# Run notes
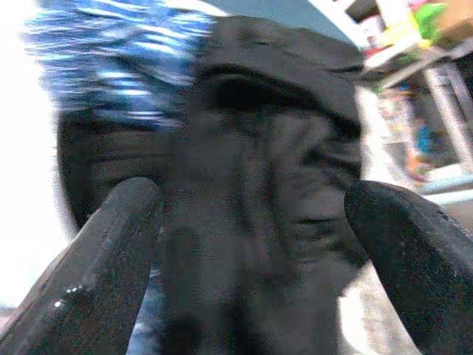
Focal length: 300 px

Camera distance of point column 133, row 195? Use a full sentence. From the lens, point column 133, row 195 is about 8.0 centimetres away.
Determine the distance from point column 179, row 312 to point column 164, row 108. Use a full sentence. The segment joining point column 179, row 312 and point column 164, row 108 has a length of 12.6 centimetres.
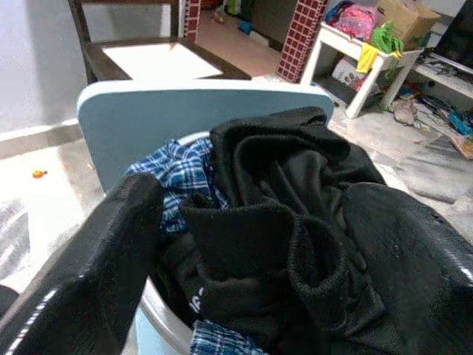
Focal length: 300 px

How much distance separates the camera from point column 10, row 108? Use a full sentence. Point column 10, row 108 lies at roughly 98.1 centimetres from the camera.
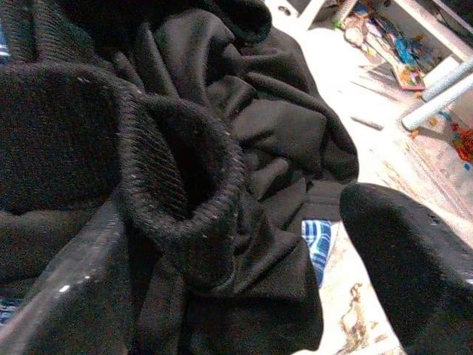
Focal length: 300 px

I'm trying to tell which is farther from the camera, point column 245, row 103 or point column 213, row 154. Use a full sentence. Checking point column 245, row 103 against point column 213, row 154, the farther from the camera turns out to be point column 245, row 103.
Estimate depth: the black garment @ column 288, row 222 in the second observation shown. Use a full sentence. The camera's distance to the black garment @ column 288, row 222 in the second observation shown comes out to 16.9 centimetres.
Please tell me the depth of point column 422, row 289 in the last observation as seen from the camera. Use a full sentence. Along the camera's viewing axis, point column 422, row 289 in the last observation is 6.6 centimetres out.
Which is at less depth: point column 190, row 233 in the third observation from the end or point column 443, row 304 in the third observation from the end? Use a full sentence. In the depth comparison of point column 190, row 233 in the third observation from the end and point column 443, row 304 in the third observation from the end, the closer one is point column 443, row 304 in the third observation from the end.
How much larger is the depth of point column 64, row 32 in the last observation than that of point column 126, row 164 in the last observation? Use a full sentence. The depth of point column 64, row 32 in the last observation exceeds that of point column 126, row 164 in the last observation by 4.2 centimetres.
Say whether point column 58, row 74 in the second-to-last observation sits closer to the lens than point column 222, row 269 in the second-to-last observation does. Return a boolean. False
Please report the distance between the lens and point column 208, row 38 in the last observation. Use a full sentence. In camera coordinates, point column 208, row 38 in the last observation has a depth of 15.5 centimetres.
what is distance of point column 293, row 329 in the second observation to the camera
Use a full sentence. From where the picture was taken, point column 293, row 329 in the second observation is about 19.9 centimetres away.
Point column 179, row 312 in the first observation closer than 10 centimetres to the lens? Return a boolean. False
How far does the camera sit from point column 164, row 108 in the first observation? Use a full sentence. Along the camera's viewing axis, point column 164, row 108 in the first observation is 19.5 centimetres out.
